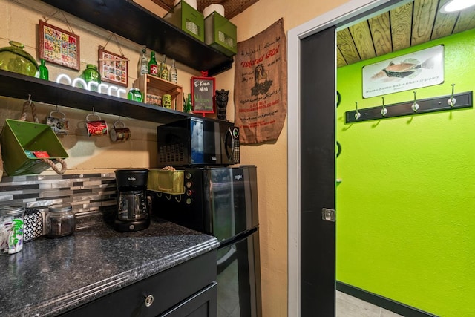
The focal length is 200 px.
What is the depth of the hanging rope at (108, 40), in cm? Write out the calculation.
Endpoints: (100, 45), (124, 56)
Actual span ≈ 17.0 cm
Apparent span = sqrt((124 - 100)^2 + (56 - 45)^2) = 26 px
Depth = focal length * actual span / apparent span = 200 * 17.0 / 26 = 130.8 cm
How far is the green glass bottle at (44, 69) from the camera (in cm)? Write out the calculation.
Endpoints: (43, 58), (44, 80)
Actual span ≈ 9.9 cm
Apparent span = sqrt((44 - 43)^2 + (80 - 58)^2) = 22 px
Depth = focal length * actual span / apparent span = 200 * 9.9 / 22 = 90.0 cm
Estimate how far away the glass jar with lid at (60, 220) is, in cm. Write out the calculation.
Endpoints: (60, 203), (60, 237)
Actual span ≈ 15.7 cm
Apparent span = 237 - 203 = 34 px
Depth = focal length * actual span / apparent span = 200 * 15.7 / 34 = 92.4 cm
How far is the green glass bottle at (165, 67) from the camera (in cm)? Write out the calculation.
Endpoints: (164, 54), (165, 80)
Actual span ≈ 17.9 cm
Apparent span = sqrt((165 - 164)^2 + (80 - 54)^2) = 26 px
Depth = focal length * actual span / apparent span = 200 * 17.9 / 26 = 137.7 cm
